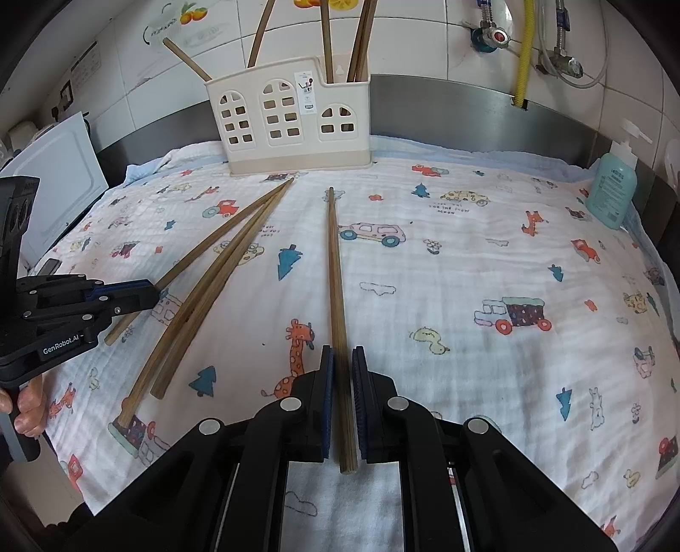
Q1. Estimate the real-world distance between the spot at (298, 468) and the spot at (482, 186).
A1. 30.2 centimetres

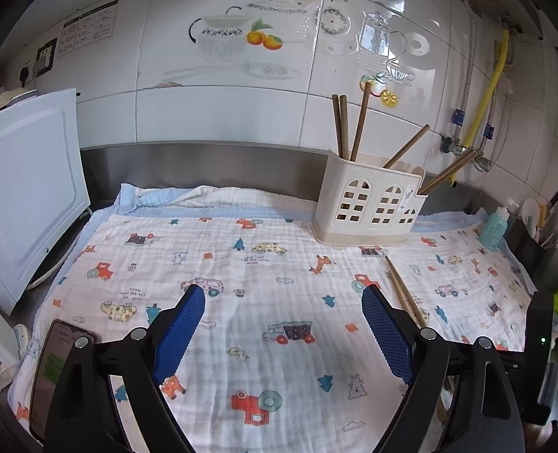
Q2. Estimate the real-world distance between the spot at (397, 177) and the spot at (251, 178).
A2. 25.7 centimetres

